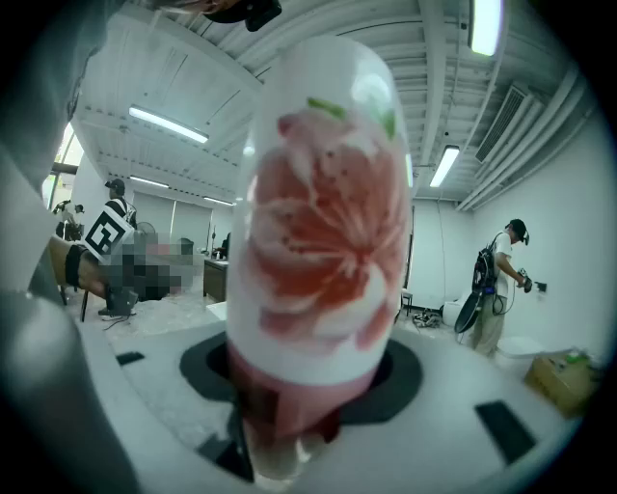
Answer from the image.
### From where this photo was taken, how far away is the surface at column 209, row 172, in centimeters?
293.4

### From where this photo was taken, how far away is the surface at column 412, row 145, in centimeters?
157.9

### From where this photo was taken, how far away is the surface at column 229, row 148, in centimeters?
209.7

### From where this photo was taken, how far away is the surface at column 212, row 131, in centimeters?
164.8

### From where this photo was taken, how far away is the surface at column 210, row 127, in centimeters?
156.1

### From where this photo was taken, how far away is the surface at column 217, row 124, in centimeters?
152.6

